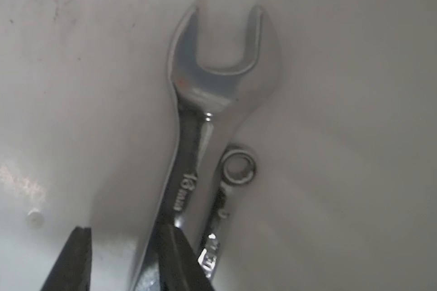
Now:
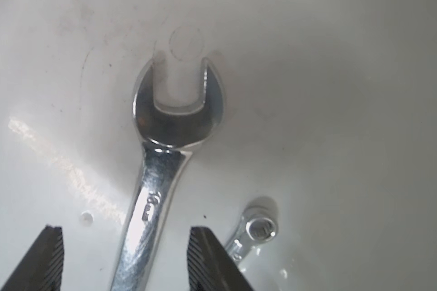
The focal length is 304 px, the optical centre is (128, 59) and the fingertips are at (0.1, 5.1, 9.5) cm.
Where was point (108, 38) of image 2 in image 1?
out of view
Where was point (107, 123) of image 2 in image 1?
[27, 93]
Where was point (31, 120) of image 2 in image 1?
out of view
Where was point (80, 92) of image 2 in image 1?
out of view
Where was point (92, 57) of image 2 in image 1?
out of view
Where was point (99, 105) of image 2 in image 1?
[8, 74]
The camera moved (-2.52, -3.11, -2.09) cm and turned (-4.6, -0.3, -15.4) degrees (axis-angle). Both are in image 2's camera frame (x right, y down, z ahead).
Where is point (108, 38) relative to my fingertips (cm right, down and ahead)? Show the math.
Same point in image 1: out of view, so can't triangulate
Depth ~ 11.5 cm
Right of the camera = (x - centre x) * depth / focal length = (108 - 128) * 11.5 / 304 = -0.8 cm
Down from the camera = (y - centre y) * depth / focal length = (38 - 59) * 11.5 / 304 = -0.8 cm
From the fingertips = (right, down, depth) - fingertips = (-0.8, -0.8, 11.5) - (0.1, 5.1, 9.5) = (-0.9, -5.9, 2.0) cm
Between the fingers? no
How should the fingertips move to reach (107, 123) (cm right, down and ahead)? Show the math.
Same point in image 1: (27, 93)
Lens distortion: small
With the camera's turn undone = (27, 93) rotated by (4.6, 0.3, 15.4) degrees = (27, 41)
Parallax in y = 41 - 123 = -82 px
Pixels from centre = 41 - 59 = -18 px
Depth = (focal length * move down - pixels from centre * move ahead) / parallax = (304 * (-3.11) - (-18) * (-2.09)) / (-82) = (-945.44 - 37.62) / (-82) = -983.06 / (-82) = 12.0 cm
Right of the camera ~ -0.8 cm
Down from the camera ~ 2.3 cm
From the fingertips = (right, down, depth) - fingertips = (-0.8, 2.3, 12.0) - (0.1, 5.1, 9.5) = (-0.9, -2.8, 2.5) cm
Between the fingers? no
